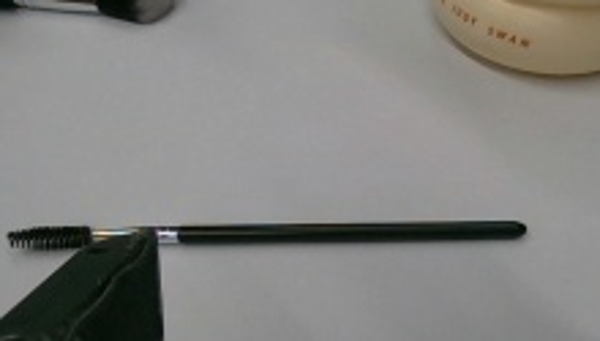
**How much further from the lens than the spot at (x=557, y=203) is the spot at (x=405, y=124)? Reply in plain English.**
Roughly 3.3 cm.

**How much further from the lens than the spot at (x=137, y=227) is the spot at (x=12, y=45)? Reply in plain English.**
Roughly 8.5 cm.

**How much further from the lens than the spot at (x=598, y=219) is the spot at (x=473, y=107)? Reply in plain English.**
Roughly 4.4 cm.

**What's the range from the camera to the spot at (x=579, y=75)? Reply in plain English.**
24.3 cm, roughly.

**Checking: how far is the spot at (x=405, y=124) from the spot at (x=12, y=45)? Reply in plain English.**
That's roughly 19.1 cm.

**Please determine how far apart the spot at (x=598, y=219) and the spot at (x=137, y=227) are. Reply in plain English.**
Somewhere around 15.7 cm.

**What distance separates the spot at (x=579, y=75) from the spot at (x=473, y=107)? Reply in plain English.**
Straight line: 4.8 cm.

